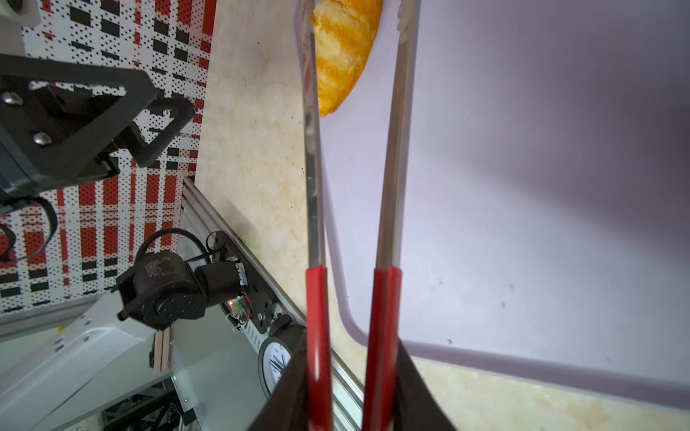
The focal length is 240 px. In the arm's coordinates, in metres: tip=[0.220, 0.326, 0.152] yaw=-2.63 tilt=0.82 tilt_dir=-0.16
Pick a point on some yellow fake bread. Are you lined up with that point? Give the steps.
Yellow fake bread: pixel (346, 20)
Spot straight below the gripper: (453, 276)
Offset right in the image ~ -0.073 m
Offset up in the image ~ 0.204 m
Image right, in the arm's axes = (cos(yaw), sin(yaw)) = (cos(-2.63), sin(-2.63)) = (-0.872, -0.490)
Image up, in the arm's axes = (-sin(yaw), cos(yaw)) = (0.490, -0.872)
Move = offset right * image right + offset up * image up = -0.073 * (-0.872, -0.490) + 0.204 * (0.490, -0.872) = (0.164, -0.142) m
New position = tip + move = (0.220, 0.326) + (0.164, -0.142) = (0.384, 0.184) m
Length of the move = sqrt(0.164**2 + (-0.142)**2) = 0.217 m
Lined up (within 0.02 m)? 0.217 >= 0.02, so no
